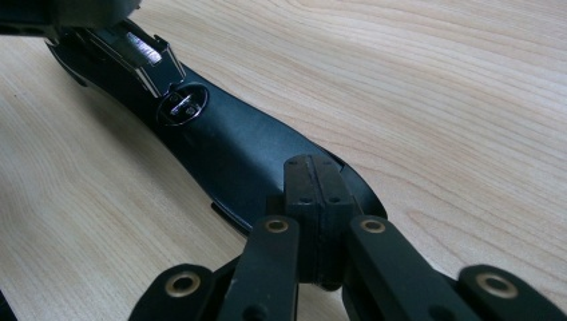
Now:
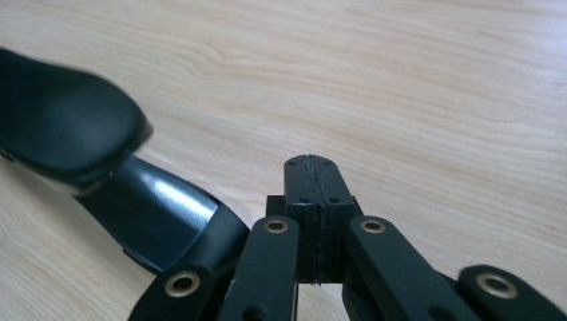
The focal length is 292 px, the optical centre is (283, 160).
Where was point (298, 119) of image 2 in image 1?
[433, 72]
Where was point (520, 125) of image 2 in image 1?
out of view
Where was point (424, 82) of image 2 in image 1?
out of view
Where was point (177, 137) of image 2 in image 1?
[271, 77]
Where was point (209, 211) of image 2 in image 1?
hidden
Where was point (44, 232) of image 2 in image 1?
[117, 170]
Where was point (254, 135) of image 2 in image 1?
[373, 86]
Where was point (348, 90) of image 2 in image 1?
[503, 40]
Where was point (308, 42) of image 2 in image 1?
out of view
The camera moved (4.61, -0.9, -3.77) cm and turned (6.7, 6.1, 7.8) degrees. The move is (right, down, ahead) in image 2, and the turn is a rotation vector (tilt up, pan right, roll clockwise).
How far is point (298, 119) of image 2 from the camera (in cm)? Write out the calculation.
In image 1: (433, 72)
Lens distortion: small
With the camera's turn undone = (433, 72) rotated by (-6.7, -6.1, -7.8) degrees = (382, 95)
Disparity in x = 382 - 298 = 84 px
Pixels from centre = 382 - 283 = 99 px
Depth = (focal length * move right - pixels from centre * move ahead) / disparity = (292 * 4.61 - 99 * (-3.77)) / 84 = (1346.12 - (-373.23)) / 84 = 1719.35 / 84 = 20.5 cm
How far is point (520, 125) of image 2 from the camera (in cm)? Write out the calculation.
In image 1: out of view, so can't triangulate
Depth by eye ≈ 18.1 cm
